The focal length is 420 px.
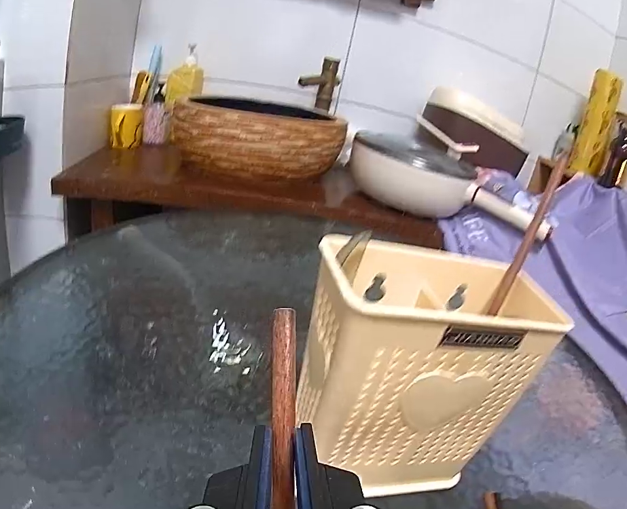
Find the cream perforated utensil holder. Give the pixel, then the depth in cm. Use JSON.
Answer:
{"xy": [422, 395], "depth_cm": 20.4}

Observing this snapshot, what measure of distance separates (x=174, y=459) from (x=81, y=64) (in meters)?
0.842

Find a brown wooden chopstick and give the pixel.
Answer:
[284,362]

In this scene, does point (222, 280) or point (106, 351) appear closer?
point (106, 351)

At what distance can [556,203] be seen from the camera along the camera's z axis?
3.317ft

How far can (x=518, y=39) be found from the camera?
1074mm

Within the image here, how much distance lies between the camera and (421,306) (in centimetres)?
25.6

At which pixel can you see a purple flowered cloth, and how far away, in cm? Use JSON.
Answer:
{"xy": [625, 279], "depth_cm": 75.5}

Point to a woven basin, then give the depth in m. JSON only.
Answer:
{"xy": [258, 138], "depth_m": 0.751}

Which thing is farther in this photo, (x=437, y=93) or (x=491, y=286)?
(x=437, y=93)

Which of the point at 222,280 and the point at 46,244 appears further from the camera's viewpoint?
the point at 46,244

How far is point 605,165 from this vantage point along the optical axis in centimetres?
95.1

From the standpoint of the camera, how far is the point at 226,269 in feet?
1.644

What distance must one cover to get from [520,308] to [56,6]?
0.908 m

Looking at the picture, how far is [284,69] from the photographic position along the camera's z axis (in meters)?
1.093

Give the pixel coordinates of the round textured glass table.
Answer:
[81, 382]

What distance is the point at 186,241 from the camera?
54.9 centimetres

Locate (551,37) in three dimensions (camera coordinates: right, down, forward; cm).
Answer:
(77.1, -74.4, 106.7)

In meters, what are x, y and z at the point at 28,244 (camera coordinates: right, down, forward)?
(-0.662, -0.051, 0.817)

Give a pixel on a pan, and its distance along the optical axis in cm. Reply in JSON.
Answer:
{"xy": [409, 171], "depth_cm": 79.1}

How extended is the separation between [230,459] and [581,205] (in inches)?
43.50

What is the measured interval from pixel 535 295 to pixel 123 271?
41.7 cm

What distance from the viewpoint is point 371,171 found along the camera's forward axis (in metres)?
0.835
